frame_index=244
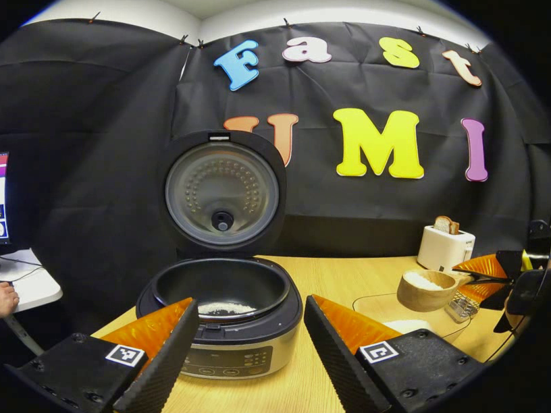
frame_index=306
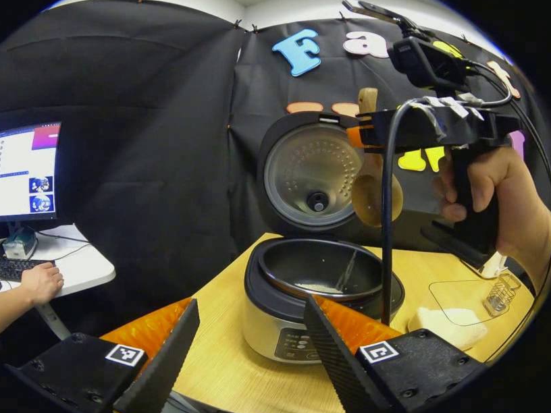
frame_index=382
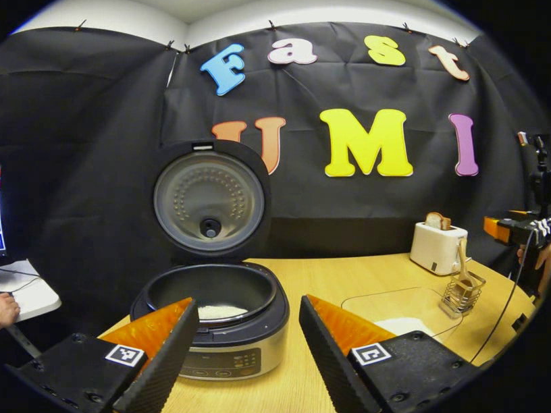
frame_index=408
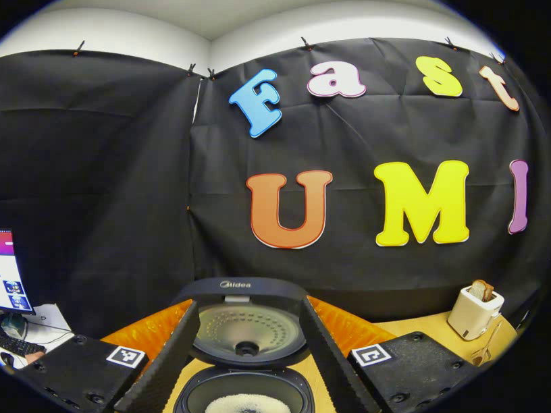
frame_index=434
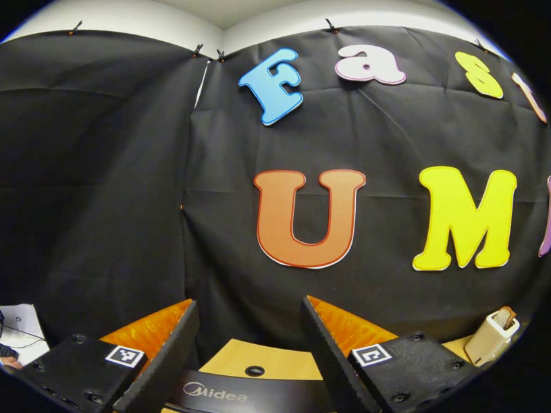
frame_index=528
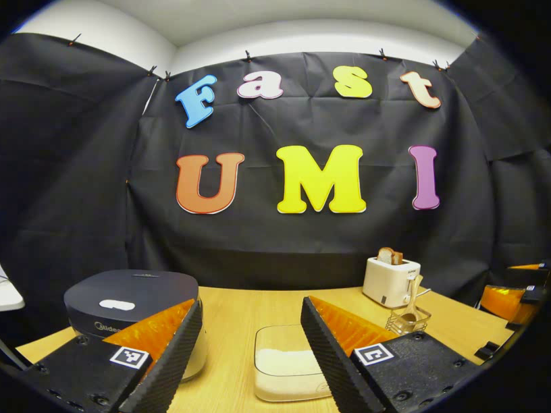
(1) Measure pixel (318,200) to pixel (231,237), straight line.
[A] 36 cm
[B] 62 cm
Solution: [A] 36 cm
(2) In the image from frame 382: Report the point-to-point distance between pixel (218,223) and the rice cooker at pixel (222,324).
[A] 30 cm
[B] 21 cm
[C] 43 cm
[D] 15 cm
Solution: [B] 21 cm
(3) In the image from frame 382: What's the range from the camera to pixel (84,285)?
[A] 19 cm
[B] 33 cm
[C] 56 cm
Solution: [C] 56 cm
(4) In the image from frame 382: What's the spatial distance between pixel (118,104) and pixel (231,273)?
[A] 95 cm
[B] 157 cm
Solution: [A] 95 cm
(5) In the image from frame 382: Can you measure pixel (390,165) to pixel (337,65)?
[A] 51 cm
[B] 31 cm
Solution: [A] 51 cm
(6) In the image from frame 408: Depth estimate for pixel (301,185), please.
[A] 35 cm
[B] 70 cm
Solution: [B] 70 cm
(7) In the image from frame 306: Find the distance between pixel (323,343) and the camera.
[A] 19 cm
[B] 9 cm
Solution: [B] 9 cm
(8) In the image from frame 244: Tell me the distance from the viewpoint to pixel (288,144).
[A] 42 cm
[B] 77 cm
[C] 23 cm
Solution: [B] 77 cm
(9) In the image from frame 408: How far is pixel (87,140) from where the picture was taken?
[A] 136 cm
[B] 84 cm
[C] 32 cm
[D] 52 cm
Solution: [D] 52 cm
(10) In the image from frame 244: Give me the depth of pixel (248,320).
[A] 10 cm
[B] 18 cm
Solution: [B] 18 cm
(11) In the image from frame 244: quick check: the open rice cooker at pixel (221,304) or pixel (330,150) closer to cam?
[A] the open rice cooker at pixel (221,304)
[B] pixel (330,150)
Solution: [A] the open rice cooker at pixel (221,304)
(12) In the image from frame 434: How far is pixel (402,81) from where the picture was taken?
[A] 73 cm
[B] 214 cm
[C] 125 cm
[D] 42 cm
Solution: [D] 42 cm
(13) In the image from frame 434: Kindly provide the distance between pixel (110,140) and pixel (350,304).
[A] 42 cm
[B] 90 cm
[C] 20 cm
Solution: [B] 90 cm
